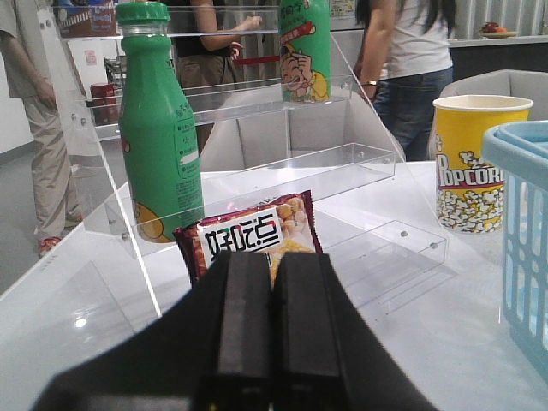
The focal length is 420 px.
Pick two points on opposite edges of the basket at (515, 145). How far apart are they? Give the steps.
True size ≈ 19.5 cm
Opposite edges: (515, 122), (515, 341)
Size in pixels = 341 - 122 = 219 px
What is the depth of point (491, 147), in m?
0.34
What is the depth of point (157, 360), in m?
0.07
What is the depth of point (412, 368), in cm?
35.5
